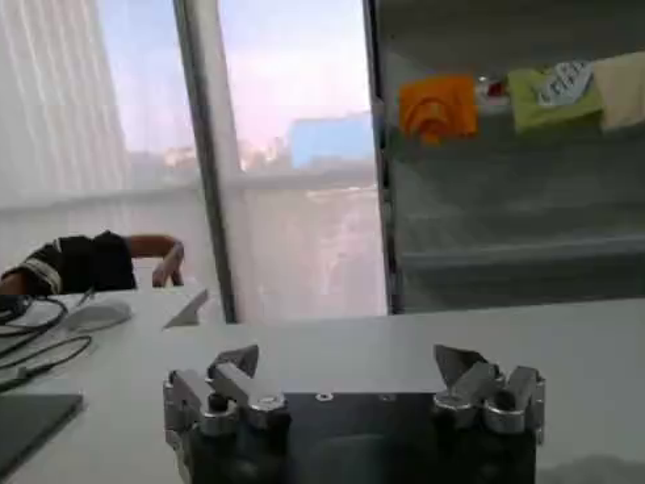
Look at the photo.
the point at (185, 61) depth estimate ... 1.72 meters.
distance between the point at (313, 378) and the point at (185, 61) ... 1.62 meters.
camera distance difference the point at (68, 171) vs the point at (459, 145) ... 0.50 meters.
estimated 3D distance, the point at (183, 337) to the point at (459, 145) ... 1.14 meters.
